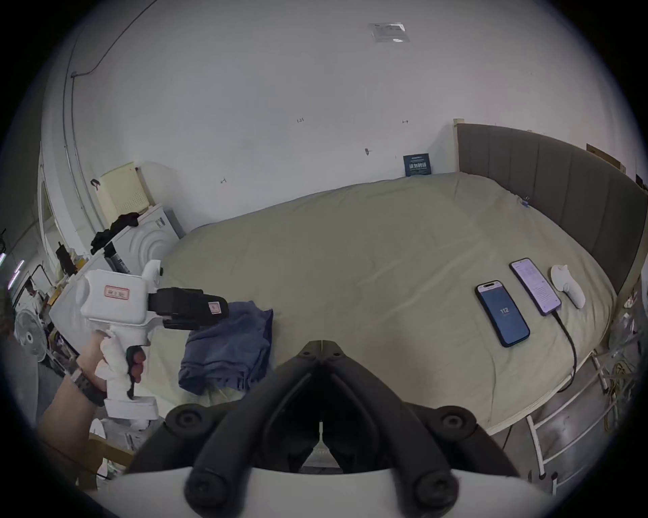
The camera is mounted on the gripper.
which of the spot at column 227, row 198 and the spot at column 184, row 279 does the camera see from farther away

spot at column 227, row 198

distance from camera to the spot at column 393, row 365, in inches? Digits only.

10.4

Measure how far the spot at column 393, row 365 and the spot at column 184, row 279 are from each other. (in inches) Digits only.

30.8

